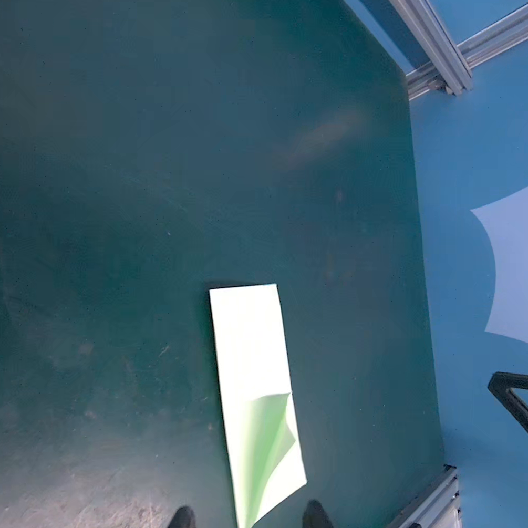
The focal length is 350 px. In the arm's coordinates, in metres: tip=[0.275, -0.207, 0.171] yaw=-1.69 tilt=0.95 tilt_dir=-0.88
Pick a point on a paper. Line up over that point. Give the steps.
Paper: at (256, 394)
Where the gripper would land: (54, 430)
Offset right in the image ≈ 0.168 m
Offset up in the image ≈ 0.010 m
Image right, in the arm's axes = (cos(yaw), sin(yaw)) = (cos(-1.69), sin(-1.69)) = (-0.119, -0.993)
Image up, in the arm's axes = (-sin(yaw), cos(yaw)) = (0.993, -0.119)
Move = offset right × image right + offset up × image up = 0.168 × (-0.119, -0.993) + 0.010 × (0.993, -0.119) = (-0.010, -0.168) m
New position = tip + move = (0.275, -0.207) + (-0.010, -0.168) = (0.265, -0.375) m
Length of the move = √((-0.010)² + (-0.168)²) = 0.168 m
Lined up already (within 0.02 m)? 0.168 ≥ 0.02, so no
